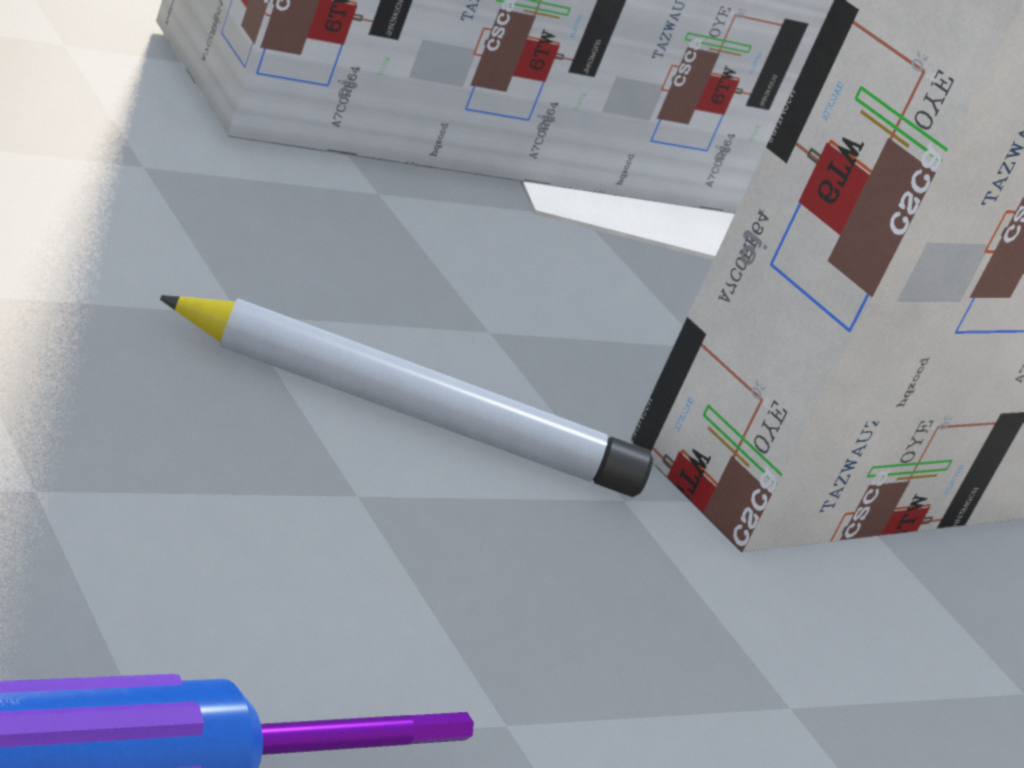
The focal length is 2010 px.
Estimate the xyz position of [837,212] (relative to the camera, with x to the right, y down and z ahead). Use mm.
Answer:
(57, -30, 351)

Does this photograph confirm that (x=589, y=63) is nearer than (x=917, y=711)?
No

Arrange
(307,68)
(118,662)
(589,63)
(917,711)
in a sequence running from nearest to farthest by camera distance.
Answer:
(118,662), (917,711), (307,68), (589,63)

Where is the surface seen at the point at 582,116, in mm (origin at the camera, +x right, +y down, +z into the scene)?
(17, -64, 481)

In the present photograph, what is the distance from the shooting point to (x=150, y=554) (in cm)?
30.5

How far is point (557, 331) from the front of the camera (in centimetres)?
42.4

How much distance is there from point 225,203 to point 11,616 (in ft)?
0.508

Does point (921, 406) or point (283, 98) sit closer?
point (921, 406)

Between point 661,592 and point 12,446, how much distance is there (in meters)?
0.113

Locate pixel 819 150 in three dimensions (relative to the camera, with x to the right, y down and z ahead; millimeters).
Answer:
(54, -41, 354)

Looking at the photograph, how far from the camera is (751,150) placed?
0.509 meters

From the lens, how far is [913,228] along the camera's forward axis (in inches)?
13.41

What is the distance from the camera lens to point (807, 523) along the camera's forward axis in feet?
1.239

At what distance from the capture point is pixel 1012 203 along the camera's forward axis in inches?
13.91

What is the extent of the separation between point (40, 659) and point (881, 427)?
0.167m

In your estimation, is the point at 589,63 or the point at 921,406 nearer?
the point at 921,406

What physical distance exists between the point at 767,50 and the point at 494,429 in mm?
168

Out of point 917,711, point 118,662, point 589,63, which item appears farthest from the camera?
point 589,63

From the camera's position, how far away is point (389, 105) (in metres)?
0.457

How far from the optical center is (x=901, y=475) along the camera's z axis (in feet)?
1.270

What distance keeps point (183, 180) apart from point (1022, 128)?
6.87 inches

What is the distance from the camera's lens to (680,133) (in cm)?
49.6

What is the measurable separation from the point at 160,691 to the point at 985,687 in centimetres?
17.0
